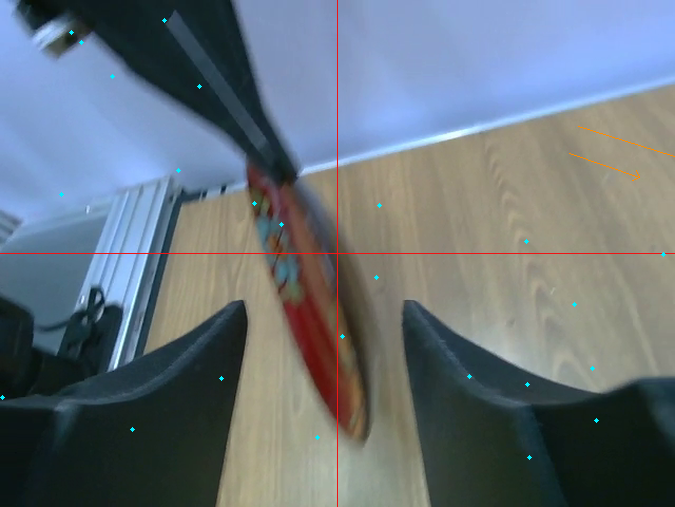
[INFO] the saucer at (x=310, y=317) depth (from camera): 0.145 m.
